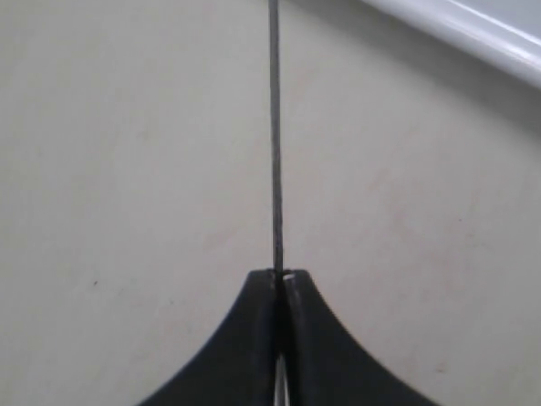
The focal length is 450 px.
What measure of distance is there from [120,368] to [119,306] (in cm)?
3.3

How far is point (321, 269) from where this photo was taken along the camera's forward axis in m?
0.211

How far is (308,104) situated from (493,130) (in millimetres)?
80

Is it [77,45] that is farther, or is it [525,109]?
[77,45]

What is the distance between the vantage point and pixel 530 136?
0.182 meters

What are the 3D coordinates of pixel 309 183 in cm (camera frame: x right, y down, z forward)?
(1.9, -0.9, 21.2)

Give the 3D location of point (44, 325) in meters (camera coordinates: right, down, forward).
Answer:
(-0.130, 0.070, 0.266)

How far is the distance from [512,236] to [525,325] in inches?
1.40

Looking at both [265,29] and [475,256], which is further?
[265,29]

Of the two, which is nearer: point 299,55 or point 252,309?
point 252,309

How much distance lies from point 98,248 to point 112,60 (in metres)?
0.104

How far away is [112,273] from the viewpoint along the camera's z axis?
0.249 meters

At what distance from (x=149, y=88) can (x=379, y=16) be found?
0.403ft

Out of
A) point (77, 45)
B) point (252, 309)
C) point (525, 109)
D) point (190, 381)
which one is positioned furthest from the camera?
point (77, 45)

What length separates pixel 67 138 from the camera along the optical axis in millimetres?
258

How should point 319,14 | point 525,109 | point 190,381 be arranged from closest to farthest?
point 190,381
point 525,109
point 319,14

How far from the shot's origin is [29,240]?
0.881 feet

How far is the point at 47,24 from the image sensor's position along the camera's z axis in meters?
0.262

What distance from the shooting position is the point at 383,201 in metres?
0.201

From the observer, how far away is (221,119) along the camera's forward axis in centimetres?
22.6

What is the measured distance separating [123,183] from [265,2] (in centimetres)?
12.1

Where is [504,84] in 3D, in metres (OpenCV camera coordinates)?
(0.096, -0.049, 0.184)

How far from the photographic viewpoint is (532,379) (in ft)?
0.603
